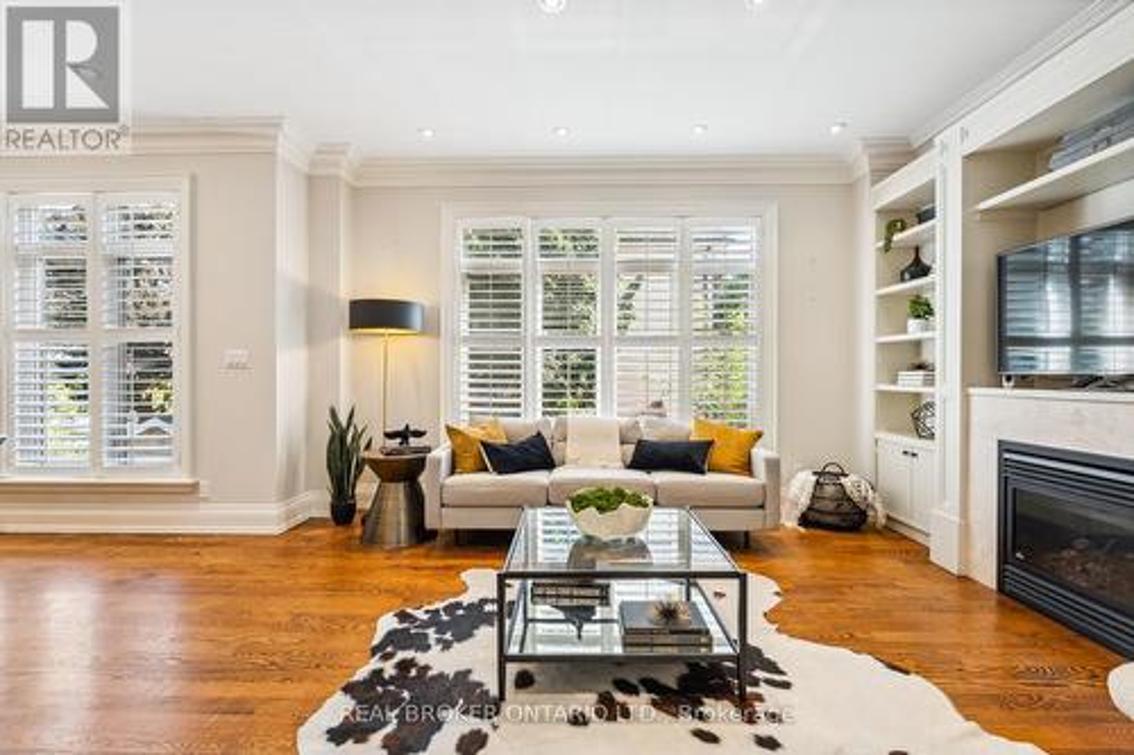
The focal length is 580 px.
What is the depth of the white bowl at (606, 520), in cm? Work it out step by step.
Edge pixels: (568, 510), (652, 510)
True span ≈ 34.8 cm
Span in pixels = 652 − 568 = 84 px
Depth = focal length × true span / span in pixels = 580 × 34.8 / 84 = 240.3 cm
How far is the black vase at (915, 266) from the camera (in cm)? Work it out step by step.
Edge pixels: (914, 246), (914, 280)
True span ≈ 24.1 cm
Span in pixels = 280 − 246 = 34 px
Depth = focal length × true span / span in pixels = 580 × 24.1 / 34 = 411.1 cm
